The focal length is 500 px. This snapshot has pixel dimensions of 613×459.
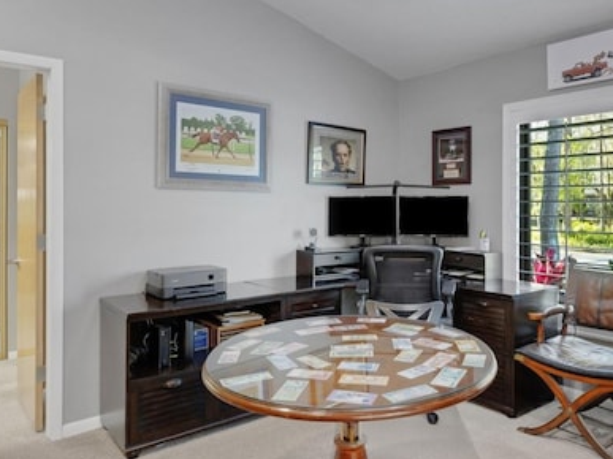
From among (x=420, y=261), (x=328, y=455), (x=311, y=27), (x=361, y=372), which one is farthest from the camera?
(x=311, y=27)

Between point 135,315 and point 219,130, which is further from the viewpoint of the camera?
point 219,130

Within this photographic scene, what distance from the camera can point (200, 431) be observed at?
3.13 m

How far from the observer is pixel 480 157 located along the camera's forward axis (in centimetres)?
408

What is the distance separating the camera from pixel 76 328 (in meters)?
3.24

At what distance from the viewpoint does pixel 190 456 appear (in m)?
2.89

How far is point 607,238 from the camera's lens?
10.8 ft

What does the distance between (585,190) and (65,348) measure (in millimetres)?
3539

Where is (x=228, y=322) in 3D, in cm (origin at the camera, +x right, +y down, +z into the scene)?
(-47, 58, 329)

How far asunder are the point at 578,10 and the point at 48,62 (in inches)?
130

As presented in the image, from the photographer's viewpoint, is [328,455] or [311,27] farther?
[311,27]

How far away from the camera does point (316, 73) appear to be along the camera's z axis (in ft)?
13.9

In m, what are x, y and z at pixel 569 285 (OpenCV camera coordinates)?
(1.78, 0.38, 3.26)

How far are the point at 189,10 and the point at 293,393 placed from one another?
113 inches

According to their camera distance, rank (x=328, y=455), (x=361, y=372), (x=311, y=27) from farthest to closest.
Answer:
(x=311, y=27), (x=328, y=455), (x=361, y=372)

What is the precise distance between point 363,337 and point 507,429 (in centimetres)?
139

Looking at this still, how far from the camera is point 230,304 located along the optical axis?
126 inches

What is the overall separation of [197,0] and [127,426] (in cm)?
275

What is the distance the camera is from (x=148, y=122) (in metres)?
3.42

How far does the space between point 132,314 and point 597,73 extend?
131 inches

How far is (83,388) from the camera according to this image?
129 inches

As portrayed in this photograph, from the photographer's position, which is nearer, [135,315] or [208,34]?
[135,315]

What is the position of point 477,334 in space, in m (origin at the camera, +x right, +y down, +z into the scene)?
(1.21, 0.74, 3.48)
